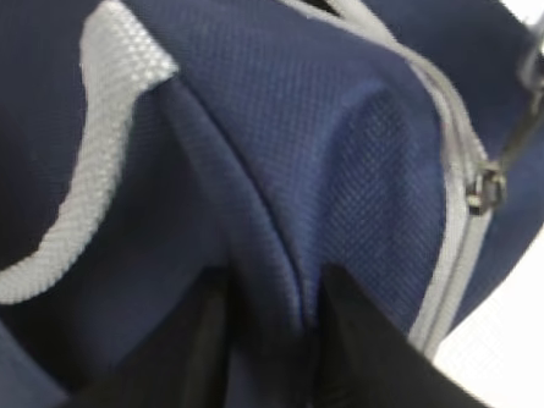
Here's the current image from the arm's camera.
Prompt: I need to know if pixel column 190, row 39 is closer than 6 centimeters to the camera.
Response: No.

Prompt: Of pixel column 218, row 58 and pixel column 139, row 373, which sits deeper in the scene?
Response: Pixel column 218, row 58.

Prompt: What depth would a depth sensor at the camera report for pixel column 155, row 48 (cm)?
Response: 10.9 centimeters.

